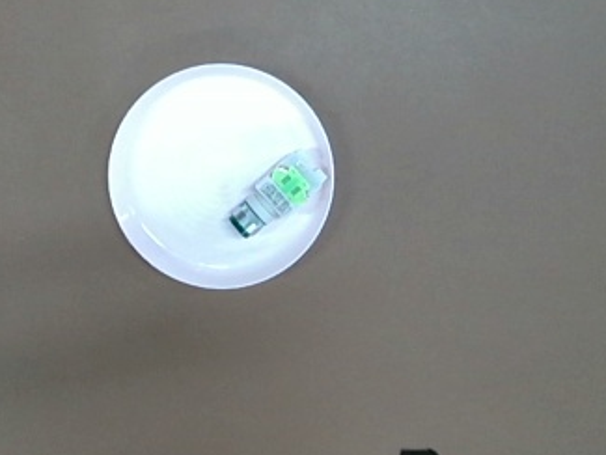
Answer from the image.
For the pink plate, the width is 7 inches.
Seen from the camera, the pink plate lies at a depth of 24 inches.
